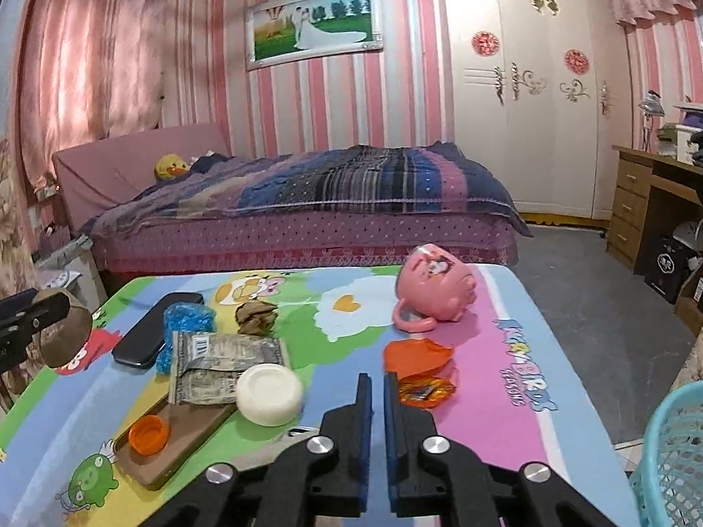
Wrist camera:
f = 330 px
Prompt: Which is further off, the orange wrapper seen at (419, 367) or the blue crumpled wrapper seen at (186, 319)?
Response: the blue crumpled wrapper

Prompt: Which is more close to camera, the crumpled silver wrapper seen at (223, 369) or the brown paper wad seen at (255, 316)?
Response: the crumpled silver wrapper

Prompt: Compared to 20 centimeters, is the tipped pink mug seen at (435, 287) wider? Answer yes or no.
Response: no

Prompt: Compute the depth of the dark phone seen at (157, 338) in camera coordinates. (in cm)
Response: approximately 34.5 centimeters

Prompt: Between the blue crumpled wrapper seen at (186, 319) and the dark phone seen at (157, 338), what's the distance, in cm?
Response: approximately 7.4 centimeters

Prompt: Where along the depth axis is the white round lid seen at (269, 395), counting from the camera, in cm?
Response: approximately 25.6 centimeters

